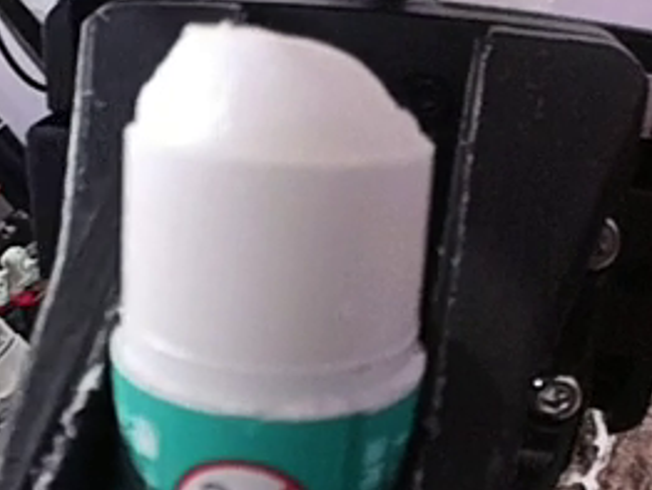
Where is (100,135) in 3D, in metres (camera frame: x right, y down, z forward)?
(-0.024, -0.012, 0.087)

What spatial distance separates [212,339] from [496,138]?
44 millimetres

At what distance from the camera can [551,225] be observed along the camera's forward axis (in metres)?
0.079

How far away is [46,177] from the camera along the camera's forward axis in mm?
116

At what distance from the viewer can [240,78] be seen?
0.165 feet

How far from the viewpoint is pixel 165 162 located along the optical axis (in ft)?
0.164

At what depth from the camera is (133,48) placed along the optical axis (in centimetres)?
9.8

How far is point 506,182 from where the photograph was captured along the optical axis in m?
0.081

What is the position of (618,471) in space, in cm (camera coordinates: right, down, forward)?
(17.1, 12.7, 46.2)

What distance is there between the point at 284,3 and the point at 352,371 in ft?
0.217

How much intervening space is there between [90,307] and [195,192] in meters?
0.022

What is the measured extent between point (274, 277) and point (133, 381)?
1.2 cm

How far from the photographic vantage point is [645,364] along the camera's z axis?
0.122m

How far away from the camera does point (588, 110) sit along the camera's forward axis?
87mm

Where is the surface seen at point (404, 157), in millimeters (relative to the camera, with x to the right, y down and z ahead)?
(5, -5, 52)

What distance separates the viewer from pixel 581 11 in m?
0.594
